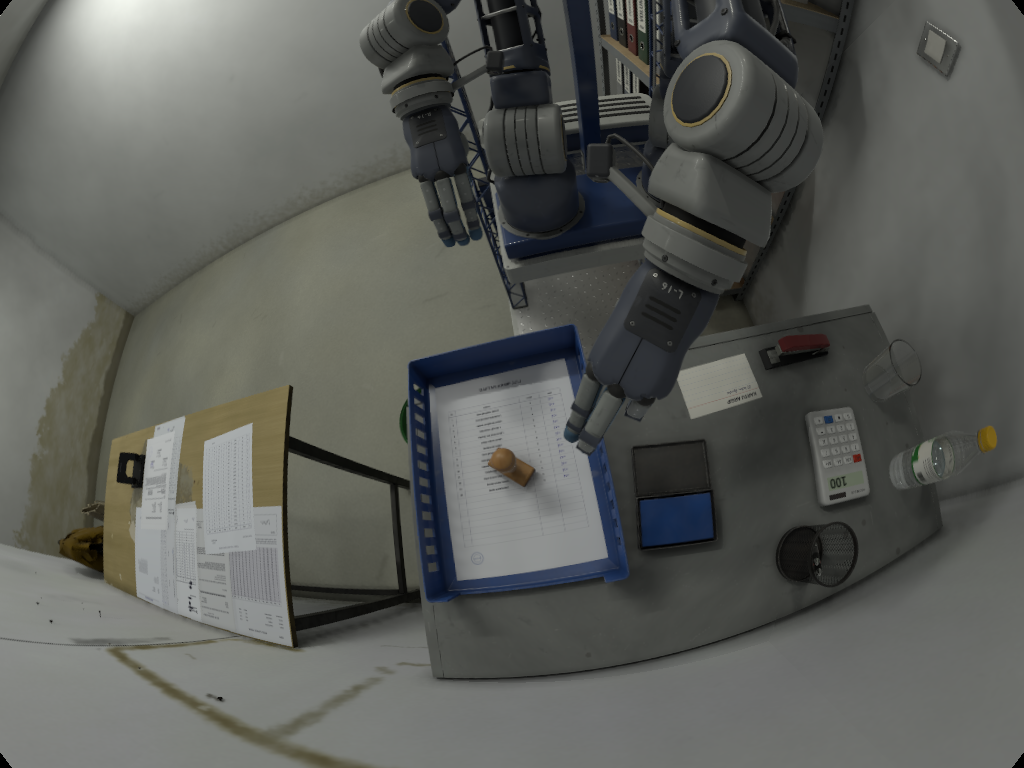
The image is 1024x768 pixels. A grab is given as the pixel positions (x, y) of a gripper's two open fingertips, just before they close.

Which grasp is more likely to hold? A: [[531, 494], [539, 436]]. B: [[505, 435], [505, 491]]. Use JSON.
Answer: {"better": "B", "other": "misses"}

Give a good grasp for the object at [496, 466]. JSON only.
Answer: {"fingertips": [[494, 478], [519, 448]]}

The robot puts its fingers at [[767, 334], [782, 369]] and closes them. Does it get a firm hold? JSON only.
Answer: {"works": false, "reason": "off_balance"}

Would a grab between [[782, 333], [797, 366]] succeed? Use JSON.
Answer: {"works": true}

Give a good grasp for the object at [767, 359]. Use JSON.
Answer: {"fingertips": [[792, 331], [805, 365]]}

